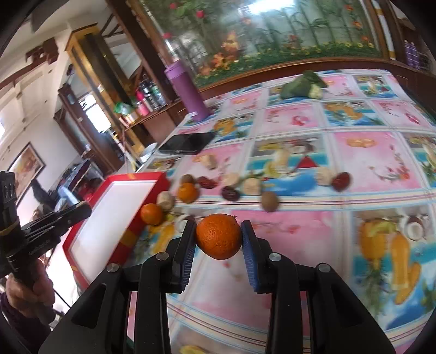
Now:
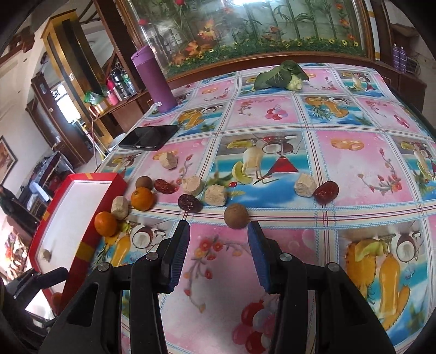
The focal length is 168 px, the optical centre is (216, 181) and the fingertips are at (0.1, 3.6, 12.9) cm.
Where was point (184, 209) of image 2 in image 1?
[225, 199]
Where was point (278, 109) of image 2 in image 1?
[301, 116]
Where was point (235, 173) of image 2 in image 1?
[267, 170]
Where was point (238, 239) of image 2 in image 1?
[270, 220]
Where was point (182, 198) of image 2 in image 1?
[224, 189]
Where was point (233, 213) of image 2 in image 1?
[267, 200]
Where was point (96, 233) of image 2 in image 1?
[141, 223]
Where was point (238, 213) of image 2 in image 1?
[271, 200]
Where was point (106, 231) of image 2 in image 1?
[152, 220]
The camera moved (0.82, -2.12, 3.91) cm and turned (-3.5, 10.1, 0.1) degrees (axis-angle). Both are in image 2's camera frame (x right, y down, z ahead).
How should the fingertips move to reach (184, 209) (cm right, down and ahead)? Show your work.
Same point in image 1: (225, 199)
Lens distortion: too large to triangulate
Depth by eye ~ 17.7 cm
Right of the camera = (x - centre x) * depth / focal length = (184 - 216) * 17.7 / 168 = -3.4 cm
Down from the camera = (y - centre y) * depth / focal length = (209 - 181) * 17.7 / 168 = 2.9 cm
Offset = (right, down, depth) - fingertips = (-3.4, 2.9, 17.7) - (0.1, 3.6, 12.9) = (-3.5, -0.7, 4.8) cm
Between the fingers? no
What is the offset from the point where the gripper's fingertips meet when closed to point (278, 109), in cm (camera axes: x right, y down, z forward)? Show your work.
Same point in image 1: (301, 116)
Lens distortion: too large to triangulate
Depth by eye ~ 27.3 cm
Right of the camera ~ 11.3 cm
Down from the camera ~ -13.3 cm
Offset = (right, down, depth) - fingertips = (11.3, -13.3, 27.3) - (0.1, 3.6, 12.9) = (11.2, -16.9, 14.4) cm
Between the fingers? no
